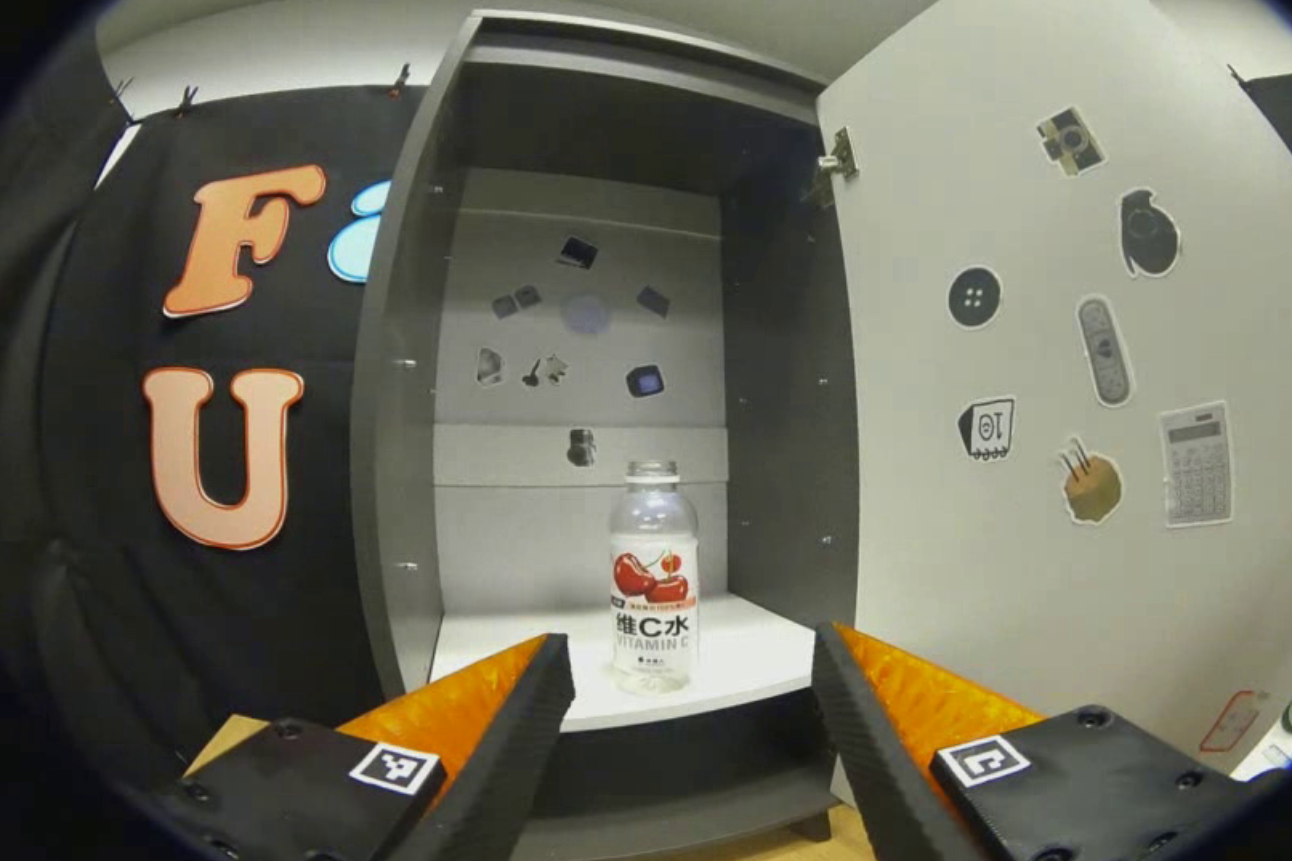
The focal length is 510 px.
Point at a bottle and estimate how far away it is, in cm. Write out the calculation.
Position in the image: (656, 560)
Edge pixels: (611, 577), (698, 577)
Size in the image = 698 − 611 = 87 px
Actual size ≈ 6.1 cm
Distance = focal length × actual size ÷ size in the image = 510 × 6.1 ÷ 87 = 35.8 cm
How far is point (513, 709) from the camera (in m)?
0.10
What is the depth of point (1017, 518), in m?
0.25
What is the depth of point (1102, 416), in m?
0.20
